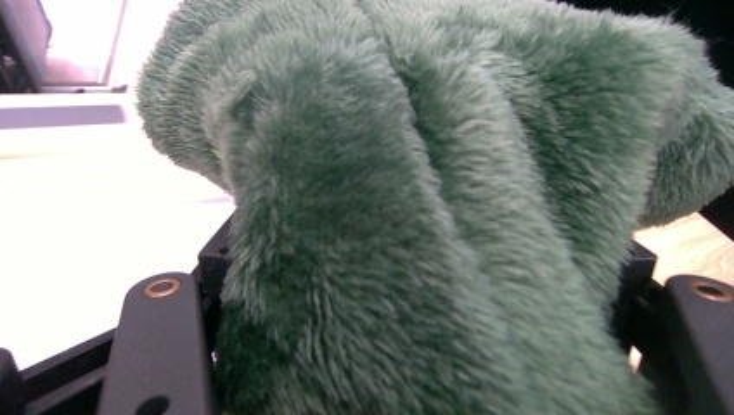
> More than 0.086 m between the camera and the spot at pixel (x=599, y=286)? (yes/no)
No
